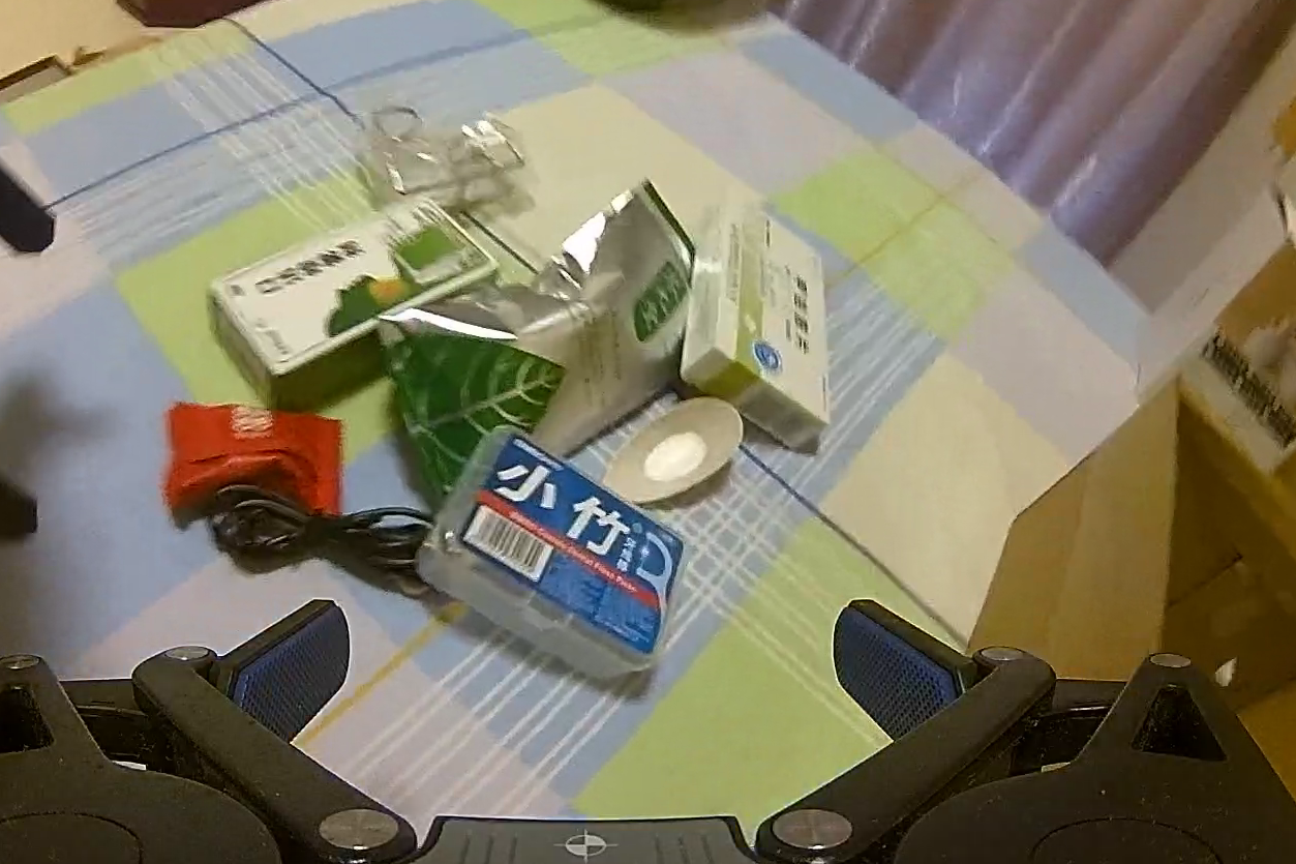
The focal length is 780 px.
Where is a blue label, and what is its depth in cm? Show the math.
Pixel: (548, 525)
Endpoints: (482, 484), (667, 601)
Span in pixels = sqrt((667 - 482)^2 + (601 - 484)^2) = 219 px
Real span: about 7.3 cm
Distance from the camera = focal length * real span / span in pixels = 780 * 7.3 / 219 = 26.0 cm
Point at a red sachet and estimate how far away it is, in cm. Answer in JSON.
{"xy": [221, 445], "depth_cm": 24.9}
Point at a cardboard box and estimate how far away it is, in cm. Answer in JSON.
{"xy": [1164, 543], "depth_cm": 19.9}
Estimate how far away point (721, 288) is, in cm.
33.3
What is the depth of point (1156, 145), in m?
1.047
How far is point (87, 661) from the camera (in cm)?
20.9
